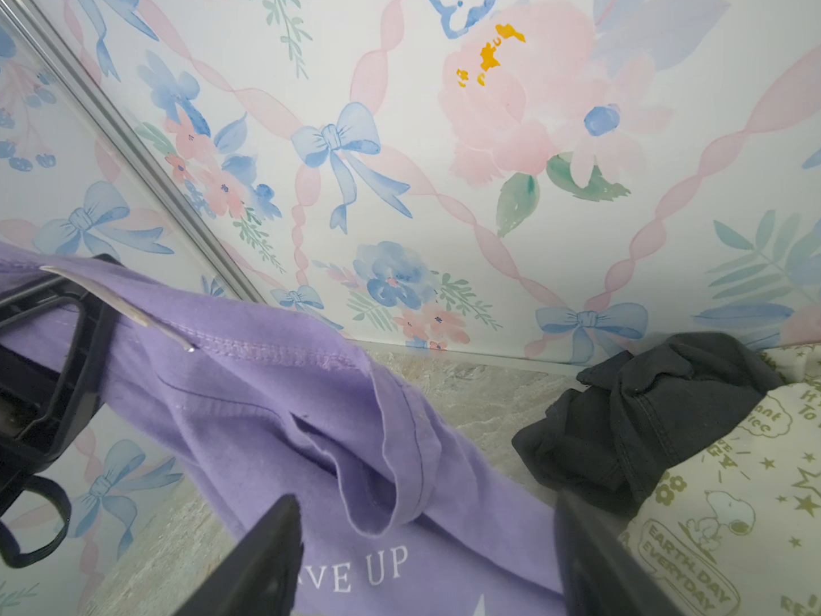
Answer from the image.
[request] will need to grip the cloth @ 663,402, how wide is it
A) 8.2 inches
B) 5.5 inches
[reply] B
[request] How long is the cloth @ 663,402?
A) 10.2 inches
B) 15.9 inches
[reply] A
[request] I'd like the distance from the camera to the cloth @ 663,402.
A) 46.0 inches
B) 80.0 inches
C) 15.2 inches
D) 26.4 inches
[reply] C
